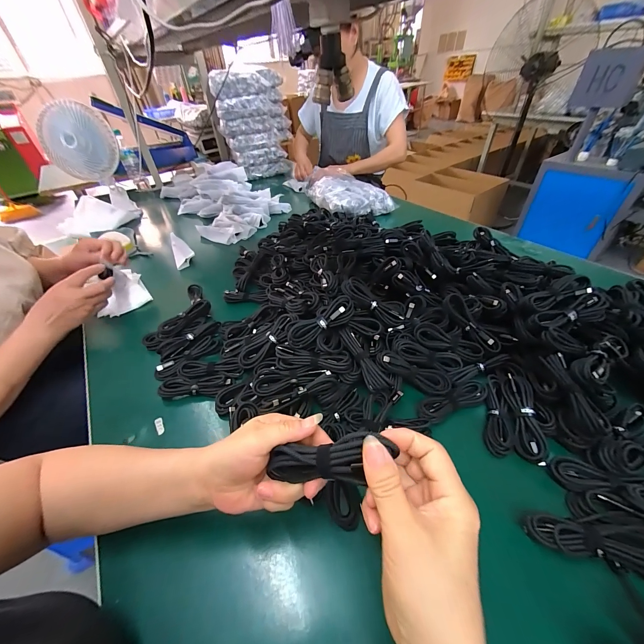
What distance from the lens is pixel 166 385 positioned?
16.97 inches

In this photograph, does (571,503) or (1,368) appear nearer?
(571,503)

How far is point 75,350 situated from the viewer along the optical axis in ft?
1.98

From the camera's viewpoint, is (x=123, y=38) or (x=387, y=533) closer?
(x=387, y=533)

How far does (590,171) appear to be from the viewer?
148.7cm

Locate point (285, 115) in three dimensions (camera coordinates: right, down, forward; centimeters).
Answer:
(-19.0, -106.4, 142.1)

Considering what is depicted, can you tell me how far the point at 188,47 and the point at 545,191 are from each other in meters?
2.02

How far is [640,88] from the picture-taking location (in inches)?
53.57

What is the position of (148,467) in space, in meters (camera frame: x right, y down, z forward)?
(-0.160, 0.134, 0.253)

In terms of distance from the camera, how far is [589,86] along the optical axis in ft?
4.35

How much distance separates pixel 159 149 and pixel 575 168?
86.24 inches

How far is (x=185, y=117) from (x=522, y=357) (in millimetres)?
1641

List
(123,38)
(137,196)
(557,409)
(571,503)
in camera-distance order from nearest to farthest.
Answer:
(571,503)
(557,409)
(123,38)
(137,196)

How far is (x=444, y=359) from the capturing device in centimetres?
41.9

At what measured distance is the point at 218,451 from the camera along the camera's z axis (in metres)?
0.24

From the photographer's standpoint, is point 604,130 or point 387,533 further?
point 604,130

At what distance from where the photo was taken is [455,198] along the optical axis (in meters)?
1.90

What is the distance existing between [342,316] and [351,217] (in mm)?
535

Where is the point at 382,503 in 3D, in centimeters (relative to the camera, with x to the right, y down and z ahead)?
(3.7, 11.2, 17.0)

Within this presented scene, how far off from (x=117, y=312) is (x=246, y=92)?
0.97m

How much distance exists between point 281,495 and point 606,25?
2.96 meters

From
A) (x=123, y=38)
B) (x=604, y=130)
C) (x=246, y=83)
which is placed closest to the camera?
(x=123, y=38)

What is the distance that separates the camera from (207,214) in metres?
0.97
